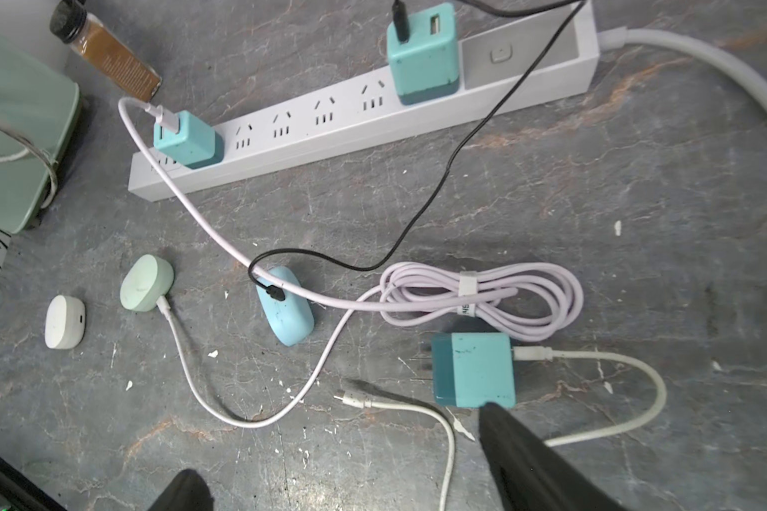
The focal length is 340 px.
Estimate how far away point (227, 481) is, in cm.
27.6
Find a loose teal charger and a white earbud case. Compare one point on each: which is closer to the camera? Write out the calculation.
Loose teal charger: pixel (472, 370), depth ≈ 21.0 cm
White earbud case: pixel (64, 321), depth ≈ 39.3 cm
Comparison: 21.0 < 39.3
Closer to the camera: loose teal charger
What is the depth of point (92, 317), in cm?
40.3
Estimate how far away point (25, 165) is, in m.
0.469
